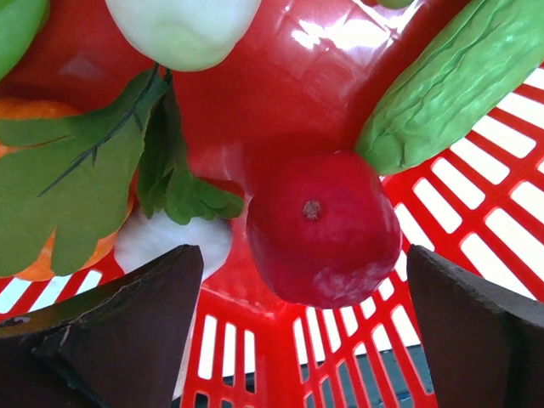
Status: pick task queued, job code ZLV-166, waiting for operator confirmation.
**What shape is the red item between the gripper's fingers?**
Roughly round

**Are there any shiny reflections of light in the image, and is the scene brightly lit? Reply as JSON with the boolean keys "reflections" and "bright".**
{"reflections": true, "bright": true}

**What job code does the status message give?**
ZLV-166

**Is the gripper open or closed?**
The gripper is open.

**What's the as-the-crow-flies distance from the spot at pixel x=319, y=229 to the spot at pixel x=184, y=30? Answer in centimetres.**
about 8.6 cm

**What's the range from the camera to the spot at pixel x=184, y=30? Answer in centimetres.**
about 12.3 cm

**How far back from the lens is point x=398, y=233? Answer in centimetres.**
about 15.3 cm

**How far does the camera sit from the spot at pixel x=319, y=229? Answer in centimetres.**
about 14.5 cm

